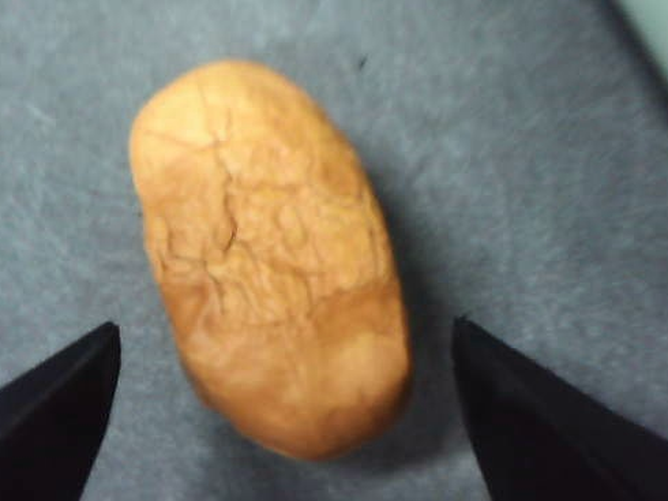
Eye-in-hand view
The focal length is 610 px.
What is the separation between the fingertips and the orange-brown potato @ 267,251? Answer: 0.7 in
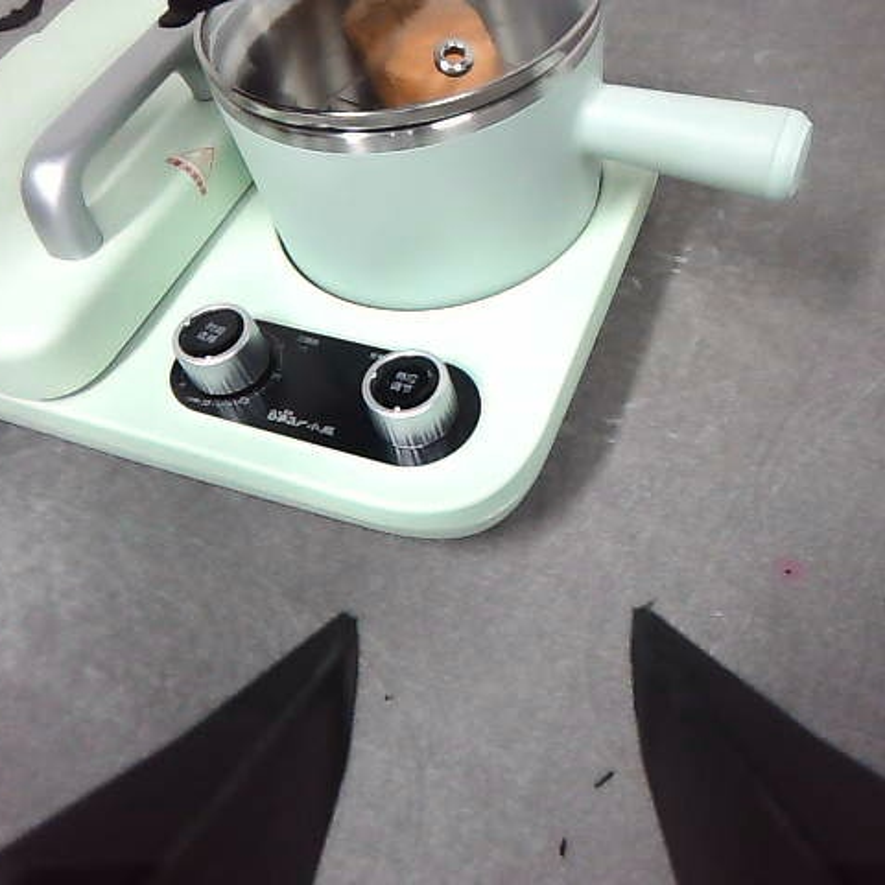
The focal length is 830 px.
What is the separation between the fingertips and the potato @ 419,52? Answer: 10.4 in
